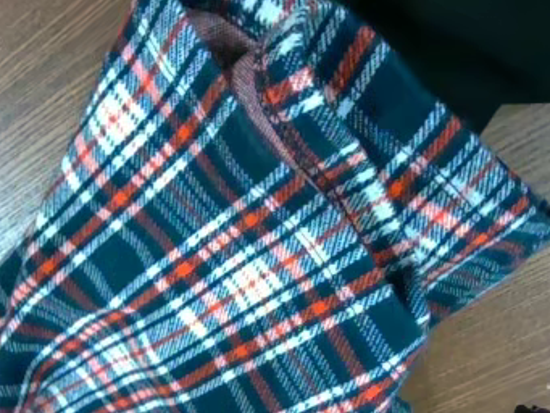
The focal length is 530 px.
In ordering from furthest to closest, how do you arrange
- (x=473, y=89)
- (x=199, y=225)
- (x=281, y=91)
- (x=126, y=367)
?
1. (x=126, y=367)
2. (x=199, y=225)
3. (x=473, y=89)
4. (x=281, y=91)

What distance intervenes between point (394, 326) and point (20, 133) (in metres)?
0.190

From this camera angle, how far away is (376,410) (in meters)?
0.180

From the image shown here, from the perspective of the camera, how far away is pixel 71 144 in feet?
0.610

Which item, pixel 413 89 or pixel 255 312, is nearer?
pixel 413 89

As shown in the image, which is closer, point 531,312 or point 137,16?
point 137,16

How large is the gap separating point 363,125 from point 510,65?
0.044m

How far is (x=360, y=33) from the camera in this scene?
0.476 ft

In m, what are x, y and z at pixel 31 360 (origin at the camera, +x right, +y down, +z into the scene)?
(-0.113, 0.072, 0.236)

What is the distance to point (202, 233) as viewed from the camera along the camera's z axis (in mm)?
183

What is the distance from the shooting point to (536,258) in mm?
234

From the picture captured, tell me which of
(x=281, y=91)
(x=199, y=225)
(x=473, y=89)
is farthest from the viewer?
(x=199, y=225)

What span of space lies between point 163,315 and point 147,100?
0.270 ft

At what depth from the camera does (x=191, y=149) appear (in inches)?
6.60

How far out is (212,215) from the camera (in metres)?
0.177

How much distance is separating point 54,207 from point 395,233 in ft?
0.413

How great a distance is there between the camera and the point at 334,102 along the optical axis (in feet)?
0.511

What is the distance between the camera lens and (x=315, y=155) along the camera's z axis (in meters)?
0.152

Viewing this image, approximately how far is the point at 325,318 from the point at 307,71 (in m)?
0.083

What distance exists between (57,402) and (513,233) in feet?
0.744

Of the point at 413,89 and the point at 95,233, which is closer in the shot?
the point at 413,89

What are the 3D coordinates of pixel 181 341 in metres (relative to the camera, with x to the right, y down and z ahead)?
(-0.037, 0.053, 0.201)

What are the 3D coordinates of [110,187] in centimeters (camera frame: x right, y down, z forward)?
(-5.8, -0.6, 18.3)
